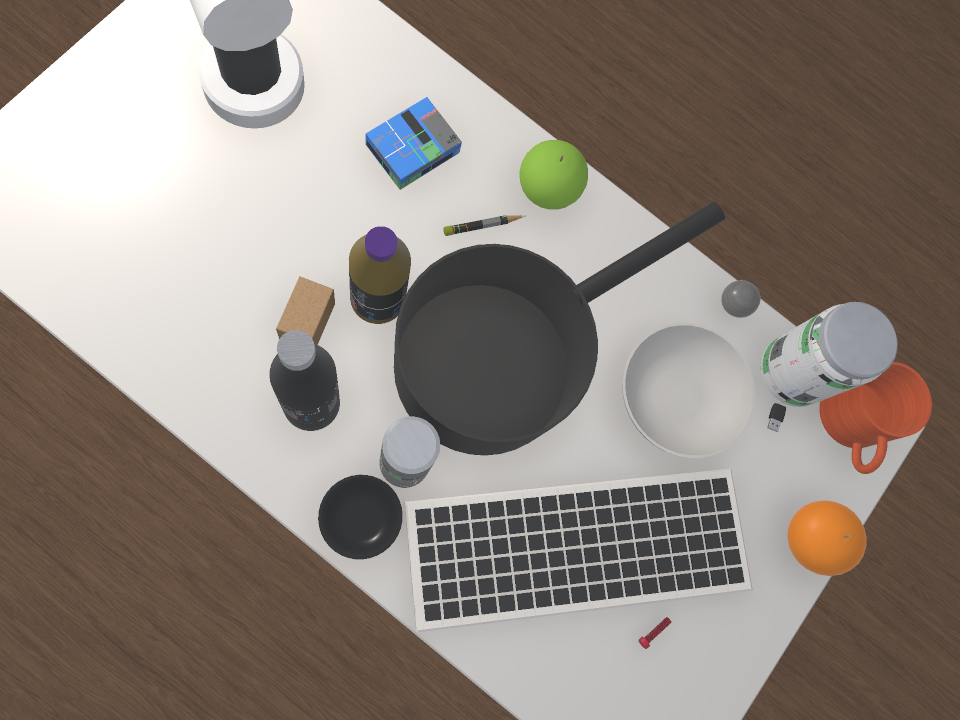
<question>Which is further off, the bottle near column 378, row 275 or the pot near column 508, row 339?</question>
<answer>the pot</answer>
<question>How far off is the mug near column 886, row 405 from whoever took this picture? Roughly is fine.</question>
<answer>approximately 101 centimeters</answer>
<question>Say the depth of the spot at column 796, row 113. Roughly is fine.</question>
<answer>approximately 216 centimeters</answer>
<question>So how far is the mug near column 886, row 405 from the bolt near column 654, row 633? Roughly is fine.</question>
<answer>approximately 38 centimeters</answer>
